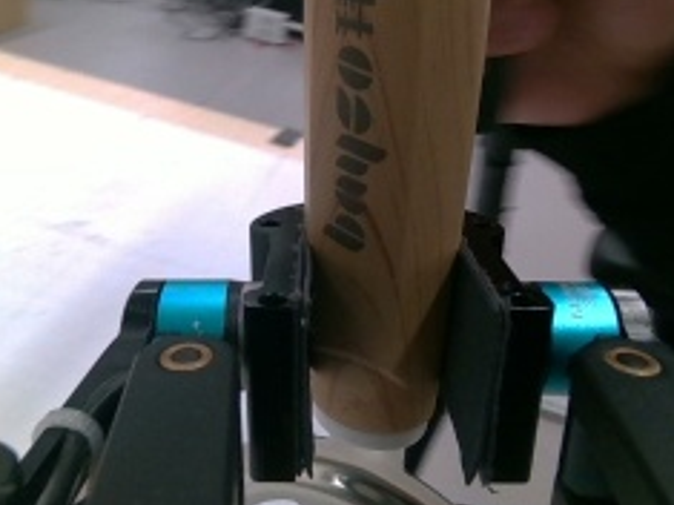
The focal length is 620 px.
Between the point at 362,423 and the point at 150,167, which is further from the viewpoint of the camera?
the point at 150,167

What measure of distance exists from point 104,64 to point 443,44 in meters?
2.544

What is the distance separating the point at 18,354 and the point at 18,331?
0.64 inches

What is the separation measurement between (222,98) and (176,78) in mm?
224

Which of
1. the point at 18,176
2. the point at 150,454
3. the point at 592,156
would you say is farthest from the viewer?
the point at 18,176

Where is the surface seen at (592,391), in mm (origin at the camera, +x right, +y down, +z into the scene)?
(28, 15, 69)

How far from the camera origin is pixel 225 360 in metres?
0.069

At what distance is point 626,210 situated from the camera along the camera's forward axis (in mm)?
241

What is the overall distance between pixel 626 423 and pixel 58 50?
2692 millimetres

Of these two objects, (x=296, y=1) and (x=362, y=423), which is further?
(x=296, y=1)

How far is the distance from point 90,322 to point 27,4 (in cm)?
273.7

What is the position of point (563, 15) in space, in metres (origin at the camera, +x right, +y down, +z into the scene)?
(0.065, -0.068, 0.179)

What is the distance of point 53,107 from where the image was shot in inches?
19.84

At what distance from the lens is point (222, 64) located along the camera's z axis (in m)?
2.687

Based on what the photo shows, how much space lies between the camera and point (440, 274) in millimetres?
91

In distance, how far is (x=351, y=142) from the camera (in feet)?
0.272

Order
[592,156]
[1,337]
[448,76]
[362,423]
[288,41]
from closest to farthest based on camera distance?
[448,76]
[362,423]
[592,156]
[1,337]
[288,41]

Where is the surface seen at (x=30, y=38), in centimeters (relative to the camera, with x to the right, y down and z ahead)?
(-122.7, -85.4, 239.6)

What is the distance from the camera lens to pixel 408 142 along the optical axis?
81mm

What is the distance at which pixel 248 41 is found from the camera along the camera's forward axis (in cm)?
310.5

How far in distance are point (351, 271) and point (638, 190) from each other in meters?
0.179

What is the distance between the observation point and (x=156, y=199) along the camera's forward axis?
1.383ft

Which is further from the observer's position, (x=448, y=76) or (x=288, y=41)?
(x=288, y=41)
